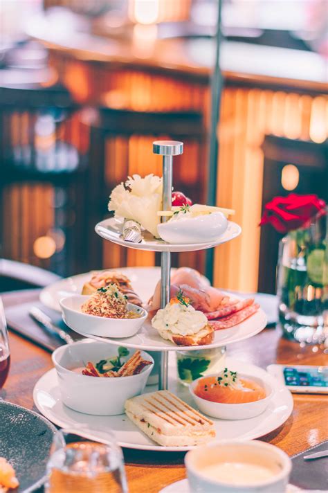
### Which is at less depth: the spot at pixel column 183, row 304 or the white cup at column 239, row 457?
white cup at column 239, row 457

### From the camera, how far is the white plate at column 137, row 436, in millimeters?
1168

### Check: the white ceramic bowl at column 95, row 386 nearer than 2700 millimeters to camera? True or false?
true

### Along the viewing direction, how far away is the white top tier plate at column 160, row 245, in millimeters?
1139

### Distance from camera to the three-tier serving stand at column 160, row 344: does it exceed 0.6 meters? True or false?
true

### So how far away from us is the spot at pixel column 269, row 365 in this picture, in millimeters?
1392

